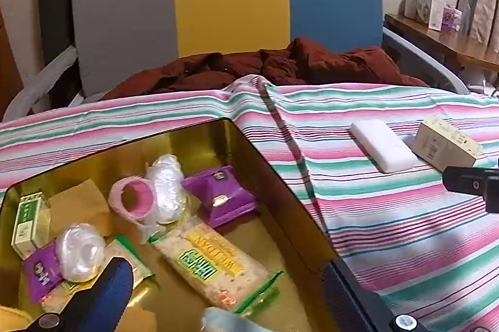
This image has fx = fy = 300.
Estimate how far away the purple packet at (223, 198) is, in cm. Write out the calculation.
True span ≈ 5.5 cm
Edges: (204, 171), (236, 217)
Span in the image = √((236 − 204)² + (217 − 171)²) = 56 px
Depth = focal length × true span / span in the image = 300 × 5.5 / 56 = 29.5 cm
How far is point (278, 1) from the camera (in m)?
0.842
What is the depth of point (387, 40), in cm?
88.9
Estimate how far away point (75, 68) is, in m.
0.967
